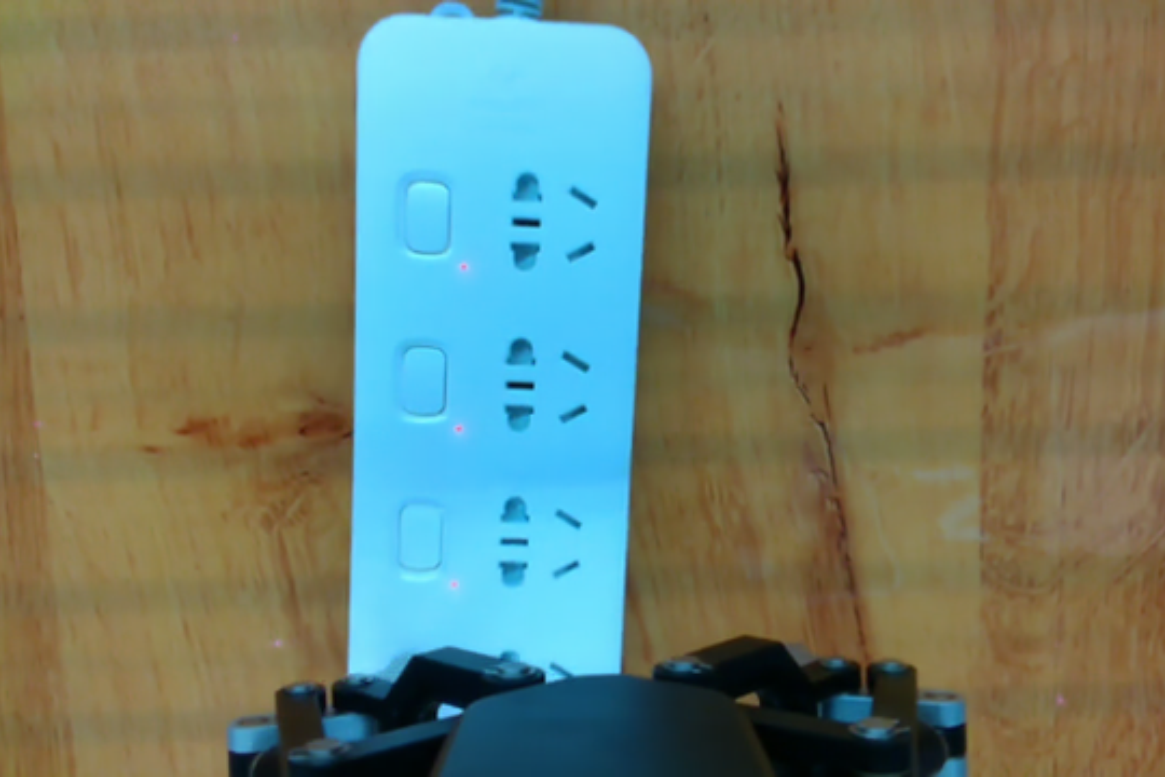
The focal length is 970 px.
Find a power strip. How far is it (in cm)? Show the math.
Position in the image: (503, 100)
Edge pixels: (356, 338), (637, 343)
Span in the image = √((637 - 356)² + (343 - 338)²) = 281 px
Actual span ≈ 7.3 cm
Distance from the camera = focal length · actual span / span in the image = 970 · 7.3 / 281 = 25.2 cm
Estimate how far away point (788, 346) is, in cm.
28.2
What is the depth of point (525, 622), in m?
0.262
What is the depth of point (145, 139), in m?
0.272
